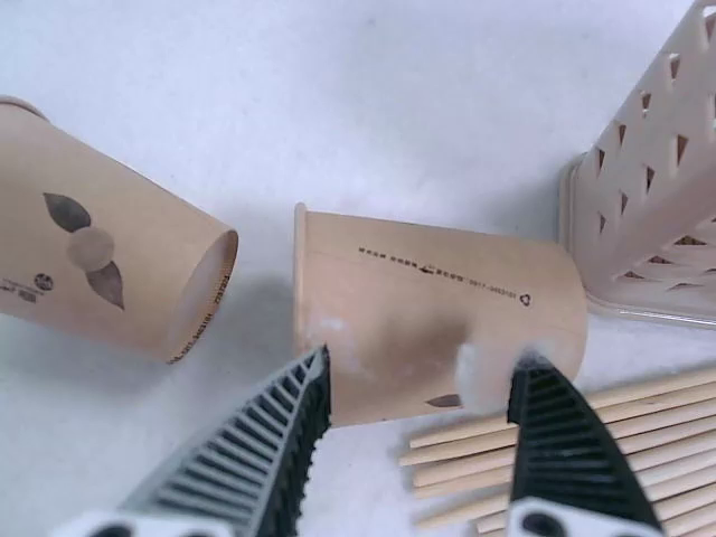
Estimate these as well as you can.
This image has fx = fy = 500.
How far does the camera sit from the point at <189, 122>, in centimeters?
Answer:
Looks like 22.7cm.
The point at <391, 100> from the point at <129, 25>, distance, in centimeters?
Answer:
Around 13.2cm.
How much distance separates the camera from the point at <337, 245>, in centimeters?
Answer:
Estimated at 13.8cm.
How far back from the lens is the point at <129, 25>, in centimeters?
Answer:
I'd estimate 24.3cm.
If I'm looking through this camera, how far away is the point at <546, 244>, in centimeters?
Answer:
Somewhere near 15.9cm.
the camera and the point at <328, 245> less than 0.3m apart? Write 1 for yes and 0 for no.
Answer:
1
